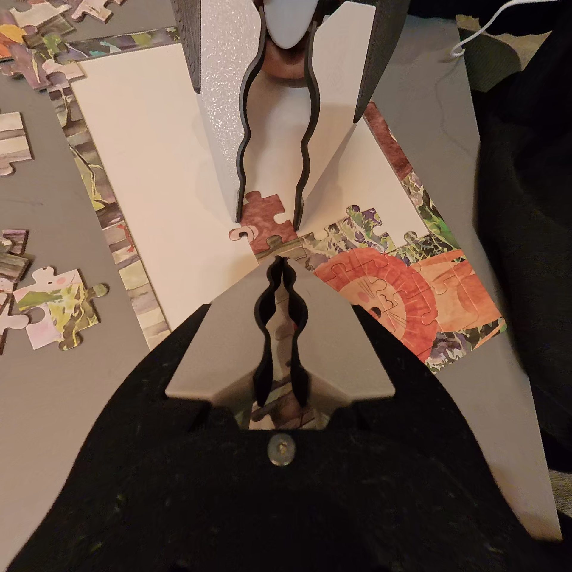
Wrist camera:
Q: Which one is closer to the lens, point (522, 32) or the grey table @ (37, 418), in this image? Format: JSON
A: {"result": "grey table @ (37, 418)"}
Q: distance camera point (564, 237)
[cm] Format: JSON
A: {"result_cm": 15}
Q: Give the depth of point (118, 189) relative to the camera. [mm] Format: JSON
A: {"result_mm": 149}
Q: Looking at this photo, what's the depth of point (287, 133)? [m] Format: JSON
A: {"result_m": 0.18}
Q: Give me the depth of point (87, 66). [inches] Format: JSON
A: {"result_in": 6}
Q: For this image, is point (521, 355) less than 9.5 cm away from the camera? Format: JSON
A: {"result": false}
